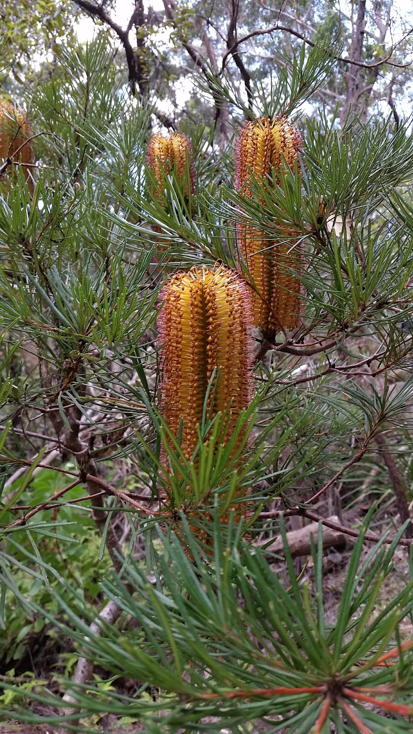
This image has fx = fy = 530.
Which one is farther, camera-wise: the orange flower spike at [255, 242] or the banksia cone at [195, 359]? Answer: orange flower spike
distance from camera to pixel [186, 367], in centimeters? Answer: 38.7
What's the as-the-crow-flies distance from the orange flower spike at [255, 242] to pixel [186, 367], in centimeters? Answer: 18.1
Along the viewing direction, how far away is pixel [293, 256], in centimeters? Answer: 48.1
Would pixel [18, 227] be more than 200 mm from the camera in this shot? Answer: Yep.
